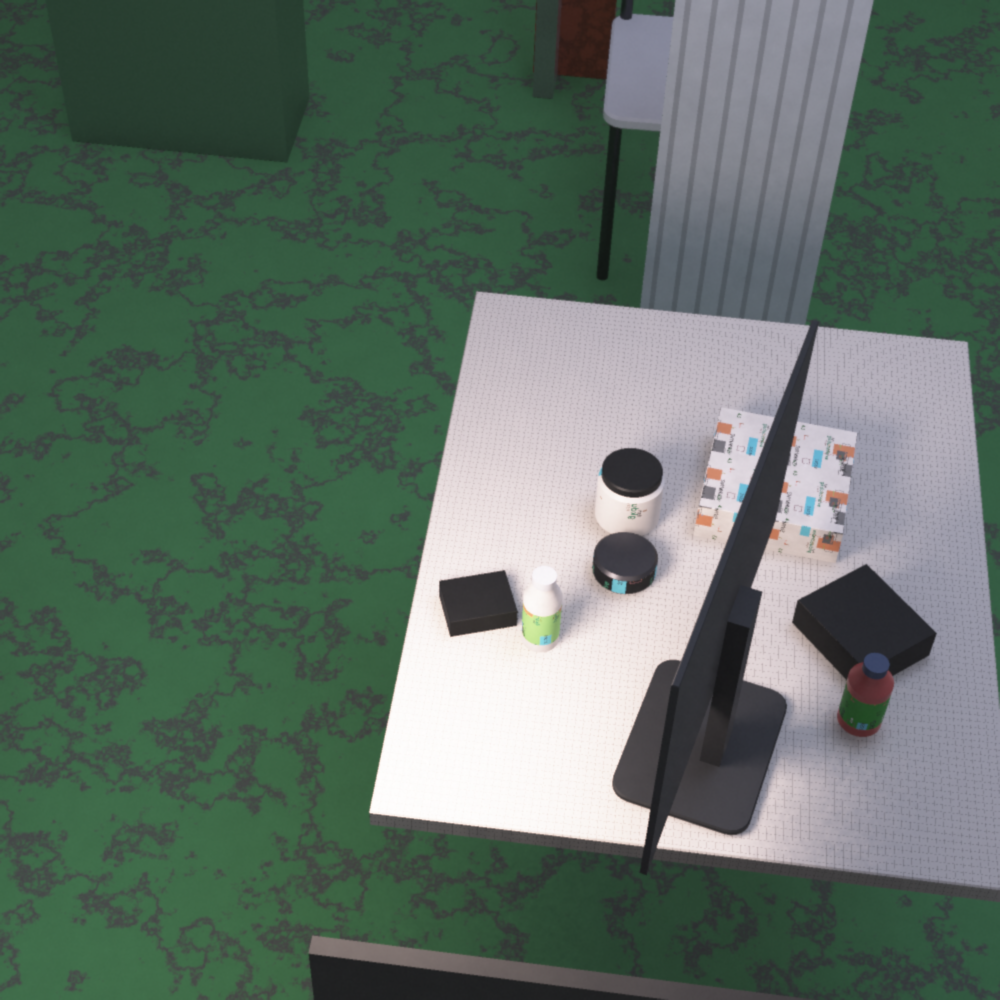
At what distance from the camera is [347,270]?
4039mm

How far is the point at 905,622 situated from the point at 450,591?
578mm

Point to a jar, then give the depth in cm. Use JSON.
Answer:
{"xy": [629, 492], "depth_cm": 225.0}

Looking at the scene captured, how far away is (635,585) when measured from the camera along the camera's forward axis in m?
2.235

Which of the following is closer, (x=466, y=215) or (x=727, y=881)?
(x=727, y=881)

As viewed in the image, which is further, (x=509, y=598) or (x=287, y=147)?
(x=287, y=147)

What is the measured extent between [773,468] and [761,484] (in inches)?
3.88

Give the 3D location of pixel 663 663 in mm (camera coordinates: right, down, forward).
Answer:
(206, 206, 2165)

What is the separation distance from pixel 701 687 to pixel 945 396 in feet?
2.979

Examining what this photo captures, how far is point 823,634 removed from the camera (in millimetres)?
2170

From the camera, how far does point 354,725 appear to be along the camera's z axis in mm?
3171

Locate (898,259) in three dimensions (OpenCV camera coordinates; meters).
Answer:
(0.955, -0.577, 4.121)

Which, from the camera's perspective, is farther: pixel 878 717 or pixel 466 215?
pixel 466 215

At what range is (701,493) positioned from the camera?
2.295 m

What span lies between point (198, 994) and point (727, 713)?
1250mm

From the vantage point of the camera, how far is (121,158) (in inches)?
169.54

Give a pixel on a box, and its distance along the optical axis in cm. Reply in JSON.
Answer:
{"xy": [804, 490], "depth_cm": 230.3}

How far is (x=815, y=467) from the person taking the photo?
2332 mm

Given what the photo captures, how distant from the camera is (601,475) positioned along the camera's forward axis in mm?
2282
